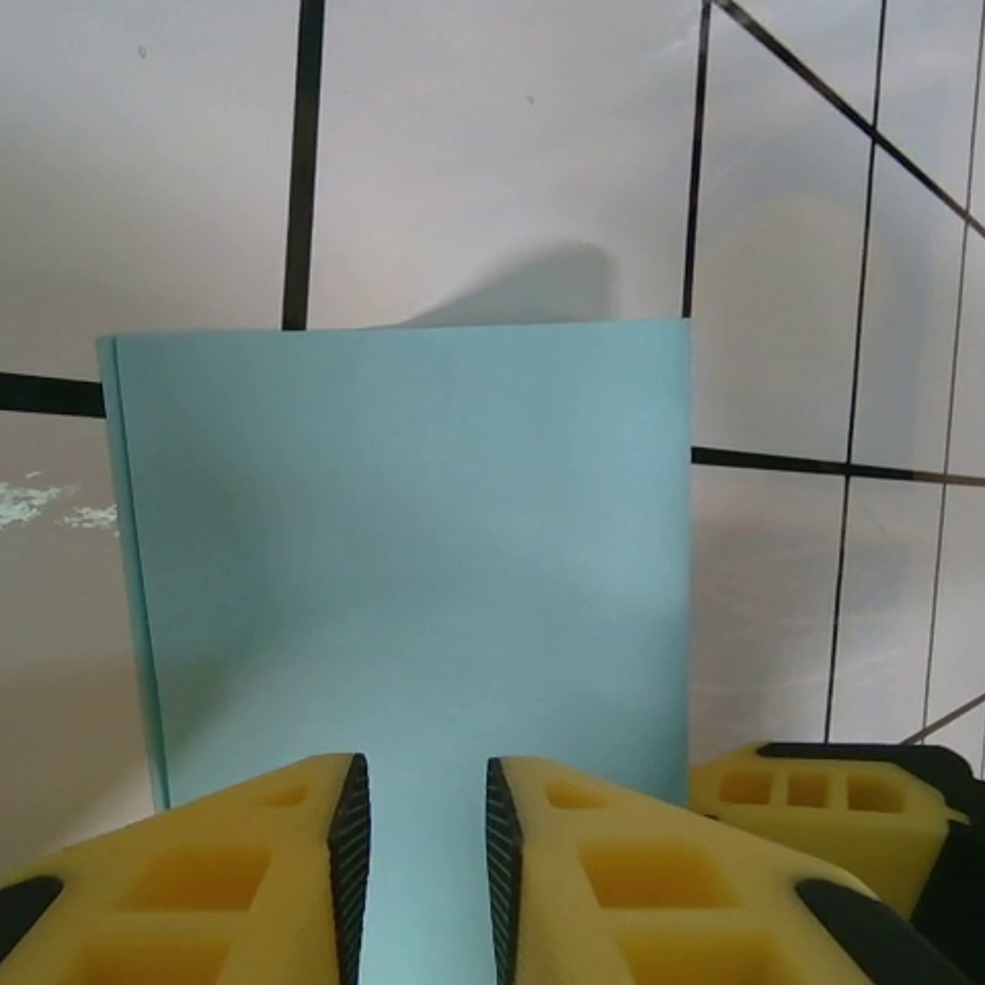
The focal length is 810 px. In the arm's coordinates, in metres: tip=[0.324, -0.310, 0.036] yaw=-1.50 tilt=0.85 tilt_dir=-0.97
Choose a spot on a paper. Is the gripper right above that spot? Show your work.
Paper: pixel (409, 538)
Going straight down, the gripper lands at: (291, 732)
Gap right in the image ~ 0.021 m
Gap up in the image ~ 0.026 m
Image right, in the arm's axes = (cos(yaw), sin(yaw)) = (cos(-1.50), sin(-1.50)) = (0.071, -0.997)
Image up, in the arm's axes = (-sin(yaw), cos(yaw)) = (0.997, 0.071)
Move = gap right * image right + gap up * image up = 0.021 * (0.071, -0.997) + 0.026 * (0.997, 0.071) = (0.027, -0.019) m
New position = tip + move = (0.324, -0.310) + (0.027, -0.019) = (0.351, -0.329) m
Length of the move = sqrt(0.027**2 + (-0.019)**2) = 0.033 m
Lined up (within 0.02 m)? 0.033 >= 0.02, so no
